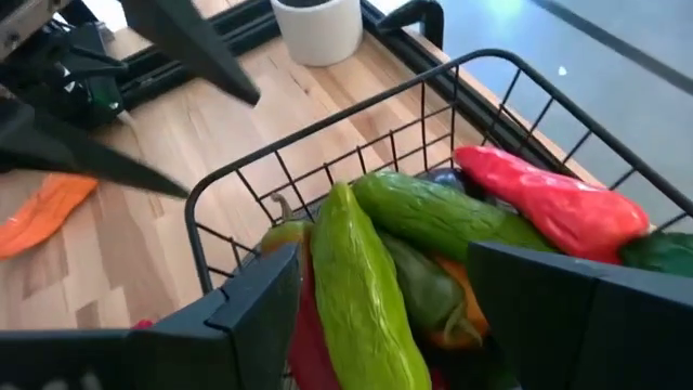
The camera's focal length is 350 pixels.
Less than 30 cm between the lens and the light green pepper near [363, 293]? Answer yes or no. yes
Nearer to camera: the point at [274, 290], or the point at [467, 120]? the point at [274, 290]
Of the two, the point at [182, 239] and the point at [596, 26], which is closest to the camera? the point at [182, 239]
